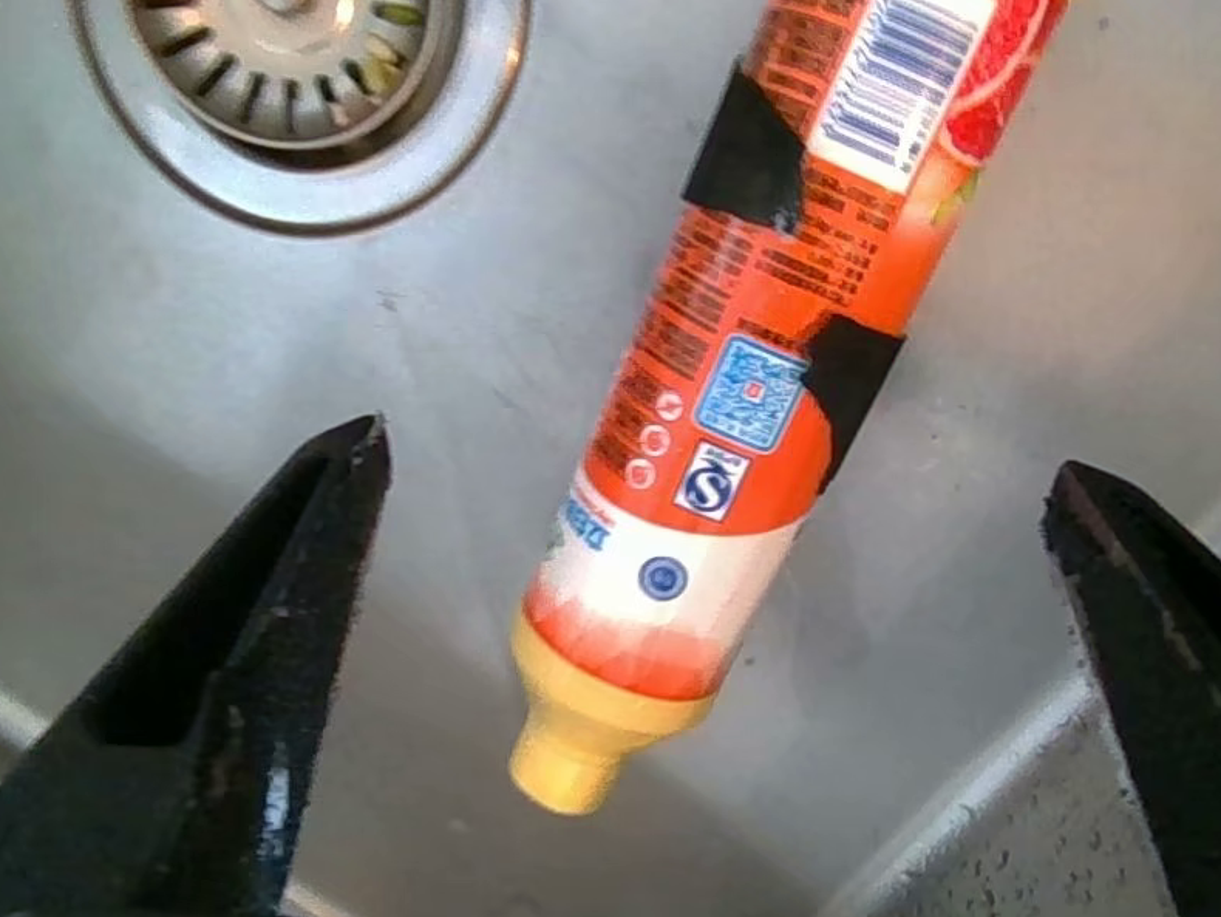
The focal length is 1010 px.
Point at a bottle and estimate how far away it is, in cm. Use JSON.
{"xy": [776, 327], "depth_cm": 19.4}
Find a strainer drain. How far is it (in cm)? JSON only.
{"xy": [295, 62], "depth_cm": 24.3}
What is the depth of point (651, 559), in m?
0.214
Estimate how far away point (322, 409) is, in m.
0.268
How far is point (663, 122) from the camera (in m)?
0.236
